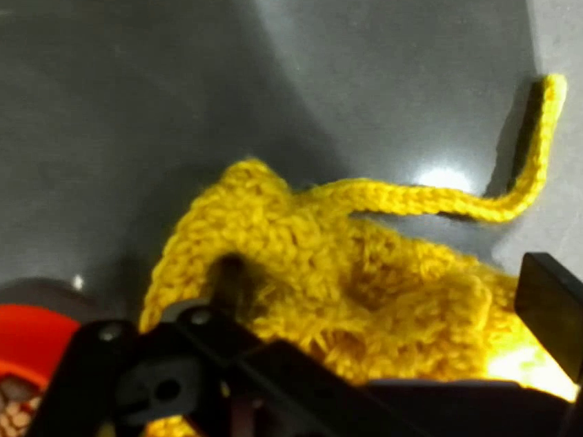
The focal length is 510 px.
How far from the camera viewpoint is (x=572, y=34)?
21.4 cm

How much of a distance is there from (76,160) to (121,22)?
4.6 cm

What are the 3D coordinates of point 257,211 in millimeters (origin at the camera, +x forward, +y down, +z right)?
(155, -2, -10)

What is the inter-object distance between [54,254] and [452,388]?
0.126 metres

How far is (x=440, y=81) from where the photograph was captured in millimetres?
197

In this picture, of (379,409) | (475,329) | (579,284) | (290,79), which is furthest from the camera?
(290,79)

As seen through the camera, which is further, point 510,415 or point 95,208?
point 95,208

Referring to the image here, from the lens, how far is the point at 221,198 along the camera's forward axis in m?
0.156

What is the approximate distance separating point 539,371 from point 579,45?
5.54 inches

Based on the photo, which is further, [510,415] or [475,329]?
[475,329]

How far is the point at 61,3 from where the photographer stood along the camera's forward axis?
0.514 feet

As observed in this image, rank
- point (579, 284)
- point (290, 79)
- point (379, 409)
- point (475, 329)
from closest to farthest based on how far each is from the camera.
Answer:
1. point (379, 409)
2. point (579, 284)
3. point (475, 329)
4. point (290, 79)

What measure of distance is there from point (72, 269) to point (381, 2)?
0.472 feet

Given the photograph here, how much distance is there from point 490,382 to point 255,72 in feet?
0.408

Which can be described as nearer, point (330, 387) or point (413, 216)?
point (330, 387)

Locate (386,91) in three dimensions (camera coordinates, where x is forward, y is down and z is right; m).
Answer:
(0.191, -0.048, 0.036)

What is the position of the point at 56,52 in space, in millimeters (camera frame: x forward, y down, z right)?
(157, -52, -73)

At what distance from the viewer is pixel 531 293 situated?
0.505ft

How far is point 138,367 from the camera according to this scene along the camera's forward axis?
0.105 metres

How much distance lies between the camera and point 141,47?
16.4 cm

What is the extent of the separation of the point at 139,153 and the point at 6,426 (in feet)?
0.295

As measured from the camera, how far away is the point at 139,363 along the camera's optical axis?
10.5 centimetres

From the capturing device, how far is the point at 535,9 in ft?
0.682
